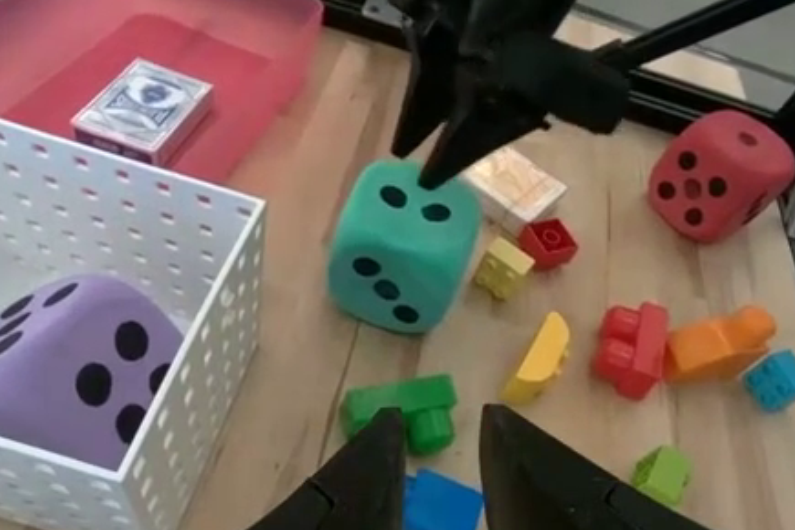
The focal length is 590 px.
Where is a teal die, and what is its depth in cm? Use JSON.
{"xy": [406, 234], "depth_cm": 34.2}
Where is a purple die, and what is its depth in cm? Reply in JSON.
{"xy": [48, 381], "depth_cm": 22.3}
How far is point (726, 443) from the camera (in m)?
0.41
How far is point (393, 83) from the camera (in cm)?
56.0
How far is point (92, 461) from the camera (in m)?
0.23
